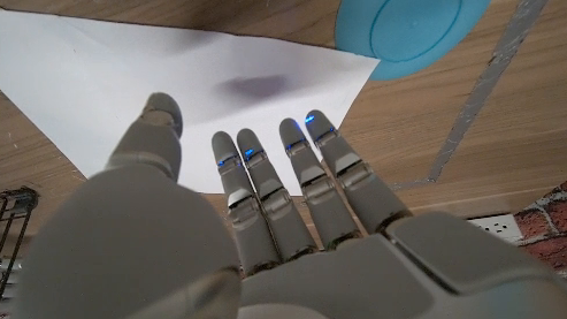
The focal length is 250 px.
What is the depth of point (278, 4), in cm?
16.1
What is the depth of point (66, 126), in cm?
23.3
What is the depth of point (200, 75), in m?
0.199
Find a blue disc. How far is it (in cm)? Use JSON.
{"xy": [414, 21], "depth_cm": 16.9}
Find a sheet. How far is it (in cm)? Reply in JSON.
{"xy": [70, 77], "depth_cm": 19.3}
